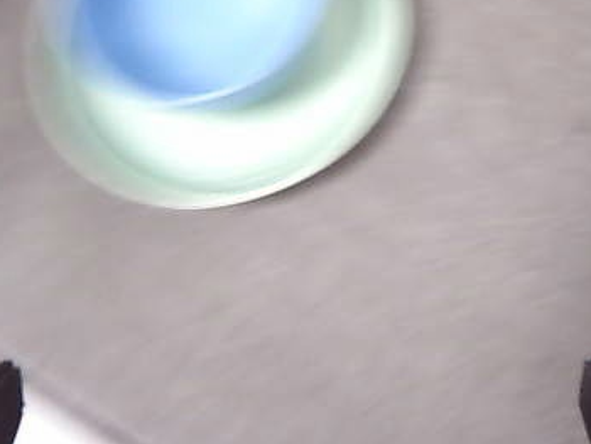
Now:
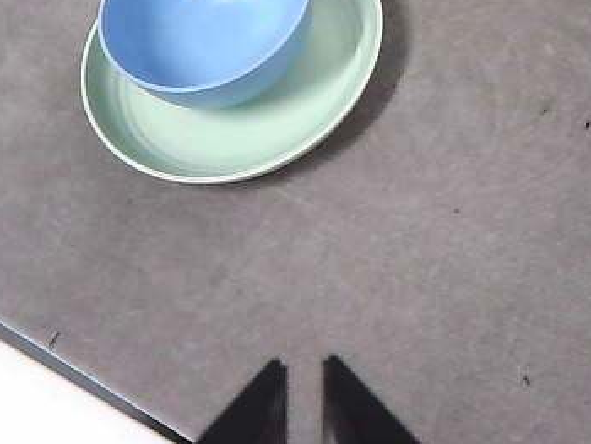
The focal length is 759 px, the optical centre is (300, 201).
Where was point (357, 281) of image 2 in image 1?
[372, 318]
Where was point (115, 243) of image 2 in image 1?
[98, 262]
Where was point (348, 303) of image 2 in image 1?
[363, 343]
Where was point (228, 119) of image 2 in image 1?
[224, 121]
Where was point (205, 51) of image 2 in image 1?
[196, 38]
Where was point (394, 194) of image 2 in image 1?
[414, 218]
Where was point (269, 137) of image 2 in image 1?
[272, 146]
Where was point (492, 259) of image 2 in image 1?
[524, 299]
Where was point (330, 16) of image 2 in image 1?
[340, 0]
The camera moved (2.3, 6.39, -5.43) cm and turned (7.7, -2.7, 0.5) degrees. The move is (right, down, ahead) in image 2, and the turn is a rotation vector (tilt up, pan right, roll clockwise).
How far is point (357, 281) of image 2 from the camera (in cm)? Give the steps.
Same point in image 1: (372, 318)
Lens distortion: small
With the camera's turn undone = (372, 318) rotated by (-7.7, 2.7, -0.5) degrees = (413, 425)
Disparity in y = 425 − 281 = 144 px
Pixels from centre = 425 − 201 = 224 px
Depth = (focal length × move down − pixels from centre × move ahead) ÷ disparity = (759 × 6.39 − 224 × (-5.43)) ÷ 144 = (4850.01 − (-1216.32)) ÷ 144 = 6066.33 ÷ 144 = 42.1 cm
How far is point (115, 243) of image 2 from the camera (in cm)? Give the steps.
Same point in image 1: (98, 262)
Lens distortion: small
With the camera's turn undone = (98, 262) rotated by (-7.7, 2.7, -0.5) degrees = (133, 367)
Disparity in y = 367 − 243 = 124 px
Pixels from centre = 367 − 201 = 166 px
Depth = (focal length × move down − pixels from centre × move ahead) ÷ disparity = (759 × 6.39 − 166 × (-5.43)) ÷ 124 = (4850.01 − (-901.38)) ÷ 124 = 5751.39 ÷ 124 = 46.4 cm
